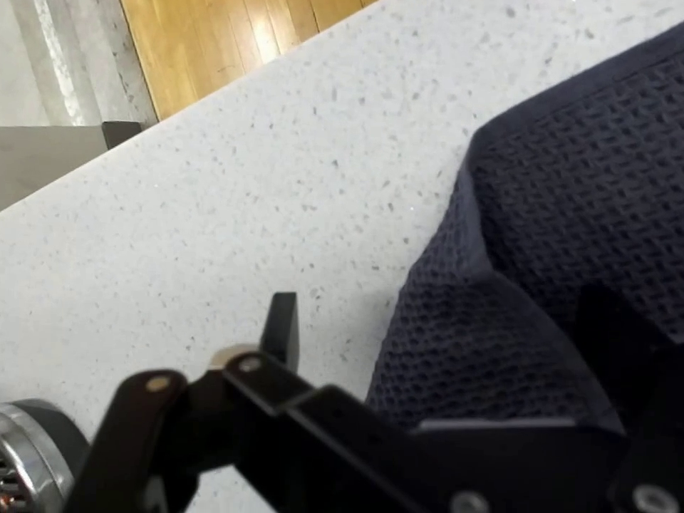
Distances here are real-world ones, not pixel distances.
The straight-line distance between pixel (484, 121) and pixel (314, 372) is 13 centimetres.
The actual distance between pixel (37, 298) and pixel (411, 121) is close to 28 centimetres.
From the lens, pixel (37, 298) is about 34 centimetres away.
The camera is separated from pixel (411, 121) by 18 centimetres.
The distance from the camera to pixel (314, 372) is 23 centimetres.
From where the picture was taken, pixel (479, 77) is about 16 centimetres away.
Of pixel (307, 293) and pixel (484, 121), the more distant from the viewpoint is pixel (307, 293).
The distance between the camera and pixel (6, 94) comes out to 186 centimetres.
